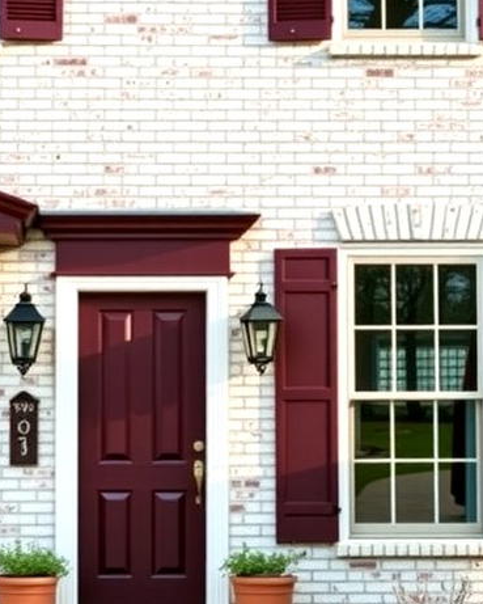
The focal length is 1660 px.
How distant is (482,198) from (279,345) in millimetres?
1626

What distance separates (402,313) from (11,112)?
2.83 metres

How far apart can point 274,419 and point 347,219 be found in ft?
4.48

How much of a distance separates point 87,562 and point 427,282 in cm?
282

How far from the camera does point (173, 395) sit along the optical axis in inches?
417

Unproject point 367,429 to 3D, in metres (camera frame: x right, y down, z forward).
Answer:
(0.81, 0.82, 10.75)

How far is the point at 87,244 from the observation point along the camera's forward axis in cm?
1048

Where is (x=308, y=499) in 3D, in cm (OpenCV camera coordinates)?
(42, 125, 1056)

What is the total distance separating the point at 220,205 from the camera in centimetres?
1064

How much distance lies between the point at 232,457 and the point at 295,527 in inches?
23.2

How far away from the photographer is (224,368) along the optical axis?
34.6 ft

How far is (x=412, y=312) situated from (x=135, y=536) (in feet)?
7.51

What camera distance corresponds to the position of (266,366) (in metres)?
10.5

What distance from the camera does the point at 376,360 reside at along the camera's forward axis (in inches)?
423

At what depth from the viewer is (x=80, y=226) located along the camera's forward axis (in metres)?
10.4

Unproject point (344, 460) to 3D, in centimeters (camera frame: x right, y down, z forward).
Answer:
(66, 101, 1068)

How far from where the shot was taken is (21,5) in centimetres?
1052

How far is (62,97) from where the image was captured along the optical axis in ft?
34.7
